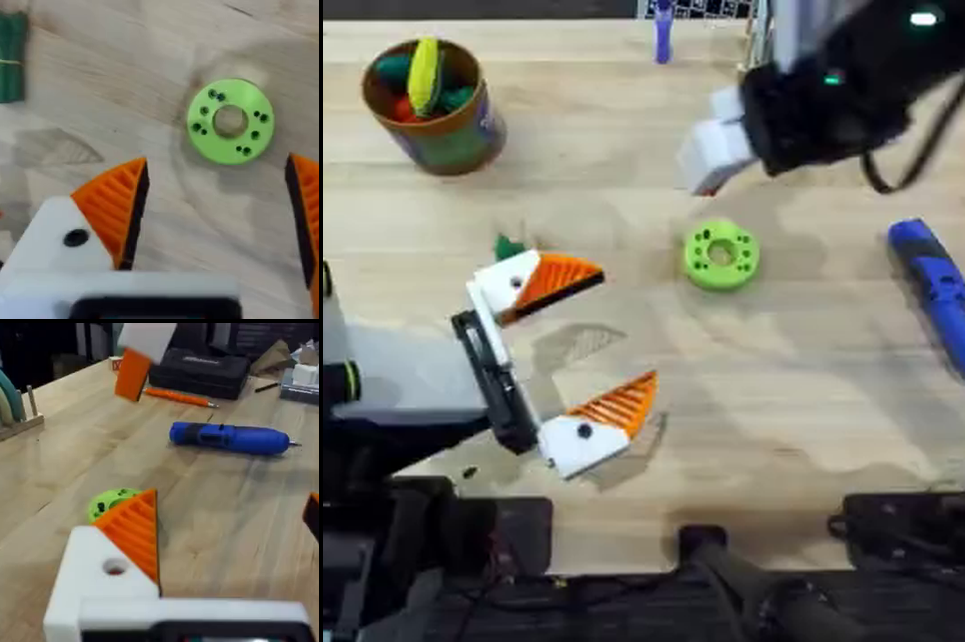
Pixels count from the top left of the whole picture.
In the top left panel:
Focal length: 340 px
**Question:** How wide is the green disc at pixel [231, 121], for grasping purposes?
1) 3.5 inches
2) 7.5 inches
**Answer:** 1)

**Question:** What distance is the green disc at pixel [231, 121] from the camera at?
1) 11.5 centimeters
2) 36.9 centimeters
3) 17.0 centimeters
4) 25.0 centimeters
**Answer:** 2)

